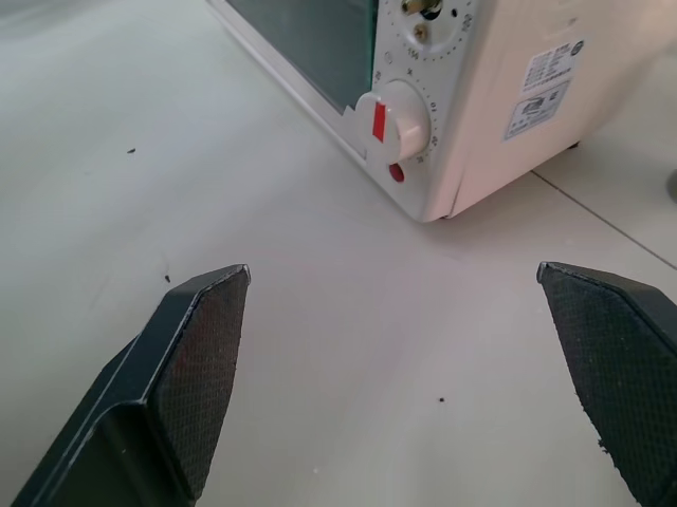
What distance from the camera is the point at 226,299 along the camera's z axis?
0.087 metres

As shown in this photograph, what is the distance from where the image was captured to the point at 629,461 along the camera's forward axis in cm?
7.0

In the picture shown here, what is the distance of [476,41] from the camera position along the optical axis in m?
0.148

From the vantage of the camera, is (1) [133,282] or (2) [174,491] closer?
(2) [174,491]

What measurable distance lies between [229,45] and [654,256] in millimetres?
386

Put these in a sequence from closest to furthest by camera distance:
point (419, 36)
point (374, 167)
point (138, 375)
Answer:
point (138, 375)
point (419, 36)
point (374, 167)

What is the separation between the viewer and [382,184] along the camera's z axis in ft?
0.804

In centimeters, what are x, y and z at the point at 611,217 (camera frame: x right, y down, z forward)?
(18.1, -2.3, 26.8)

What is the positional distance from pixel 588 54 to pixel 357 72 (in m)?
0.110

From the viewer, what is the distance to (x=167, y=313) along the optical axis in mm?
73

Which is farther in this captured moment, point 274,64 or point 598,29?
point 274,64

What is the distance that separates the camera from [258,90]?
1.174ft

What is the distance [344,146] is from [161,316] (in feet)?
0.787

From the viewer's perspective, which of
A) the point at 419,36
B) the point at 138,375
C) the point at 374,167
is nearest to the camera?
the point at 138,375

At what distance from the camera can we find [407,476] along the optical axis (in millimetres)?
172

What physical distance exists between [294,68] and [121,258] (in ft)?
0.560

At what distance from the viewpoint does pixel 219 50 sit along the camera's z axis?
396 mm

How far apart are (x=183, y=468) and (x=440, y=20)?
16.3 cm

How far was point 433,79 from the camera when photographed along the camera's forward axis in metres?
0.171

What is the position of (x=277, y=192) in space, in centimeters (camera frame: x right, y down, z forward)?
(-3.9, -4.2, 29.3)

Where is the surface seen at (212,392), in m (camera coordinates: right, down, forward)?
(-0.022, 0.026, 0.076)

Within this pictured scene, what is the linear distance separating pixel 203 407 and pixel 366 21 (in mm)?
186

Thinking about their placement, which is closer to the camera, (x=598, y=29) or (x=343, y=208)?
(x=598, y=29)
